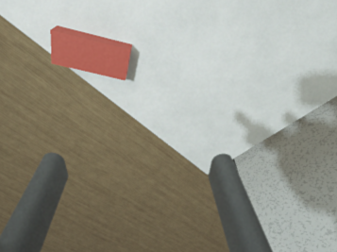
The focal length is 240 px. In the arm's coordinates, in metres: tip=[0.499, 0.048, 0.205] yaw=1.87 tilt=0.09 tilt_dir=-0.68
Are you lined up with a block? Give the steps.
Block: at (90, 53)
Going straight down, the gripper lands at: (160, 11)
Offset right in the image ≈ -0.090 m
Offset up in the image ≈ -0.048 m
Image right, in the arm's axes = (cos(yaw), sin(yaw)) = (cos(1.87), sin(1.87)) = (-0.295, 0.956)
Image up, in the arm's axes = (-sin(yaw), cos(yaw)) = (-0.956, -0.295)
Move = offset right × image right + offset up × image up = -0.090 × (-0.295, 0.956) + (-0.048) × (-0.956, -0.295) = (0.072, -0.072) m
Target = tip + move = (0.499, 0.048) + (0.072, -0.072) = (0.571, -0.024) m
Distance to move = √(0.072² + (-0.072)²) = 0.102 m
Lined up (within 0.02 m)? 0.102 ≥ 0.02, so no
